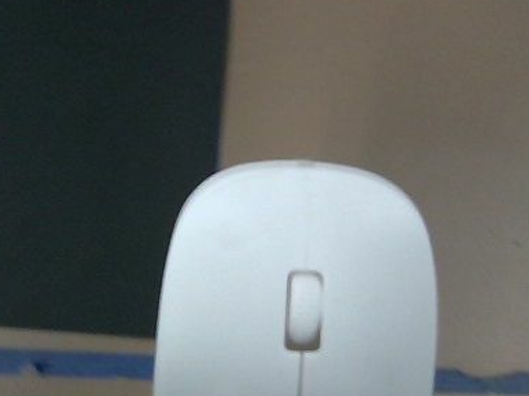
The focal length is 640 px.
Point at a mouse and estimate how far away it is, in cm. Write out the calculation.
Pixel: (298, 310)
Edge pixels: (157, 342), (434, 363)
Size in the image = √((434 − 157)² + (363 − 342)²) = 278 px
Real size ≈ 5.7 cm
Depth = focal length × real size / size in the image = 640 × 5.7 / 278 = 13.1 cm
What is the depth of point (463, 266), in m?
0.24
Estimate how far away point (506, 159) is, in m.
0.24
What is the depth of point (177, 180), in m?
0.23
